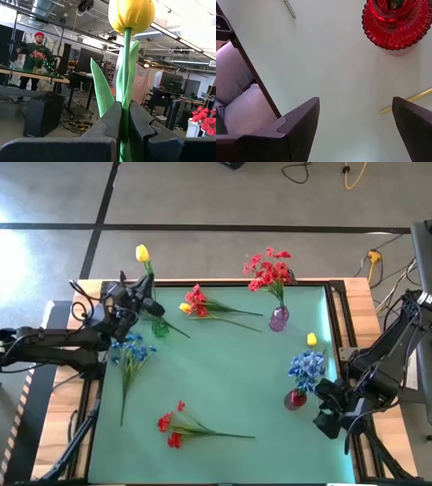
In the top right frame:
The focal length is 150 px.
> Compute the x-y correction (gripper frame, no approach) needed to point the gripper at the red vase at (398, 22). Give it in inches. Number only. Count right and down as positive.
+1.0, -2.3
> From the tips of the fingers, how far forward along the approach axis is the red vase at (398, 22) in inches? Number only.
0.4
